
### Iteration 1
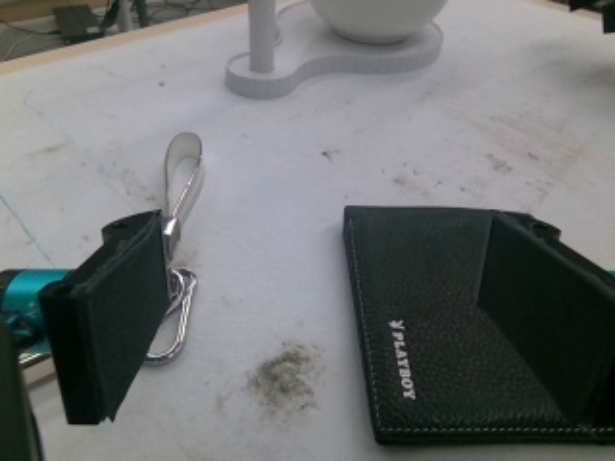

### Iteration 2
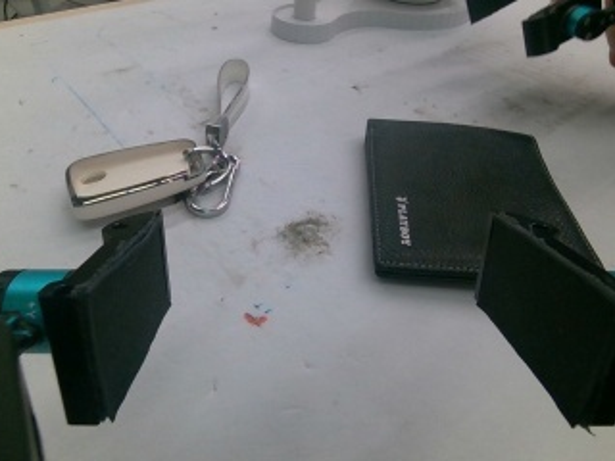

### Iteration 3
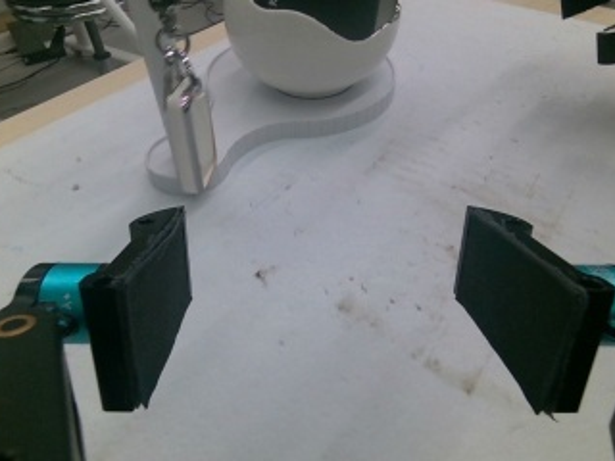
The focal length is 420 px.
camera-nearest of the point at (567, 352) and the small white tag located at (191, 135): point at (567, 352)
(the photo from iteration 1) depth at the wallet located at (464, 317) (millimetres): 176
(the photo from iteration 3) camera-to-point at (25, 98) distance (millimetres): 1557
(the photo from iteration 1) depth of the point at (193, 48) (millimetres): 381
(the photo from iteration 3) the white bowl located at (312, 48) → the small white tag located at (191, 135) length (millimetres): 103
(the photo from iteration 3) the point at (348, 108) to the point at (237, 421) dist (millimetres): 241
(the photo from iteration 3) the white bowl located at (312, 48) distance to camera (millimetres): 281
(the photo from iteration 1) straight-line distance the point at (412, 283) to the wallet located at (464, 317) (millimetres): 25
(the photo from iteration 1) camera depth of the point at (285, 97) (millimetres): 329
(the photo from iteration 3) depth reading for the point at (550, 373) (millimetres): 79
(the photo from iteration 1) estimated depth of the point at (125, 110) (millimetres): 297
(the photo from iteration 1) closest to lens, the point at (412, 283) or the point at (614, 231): point at (412, 283)
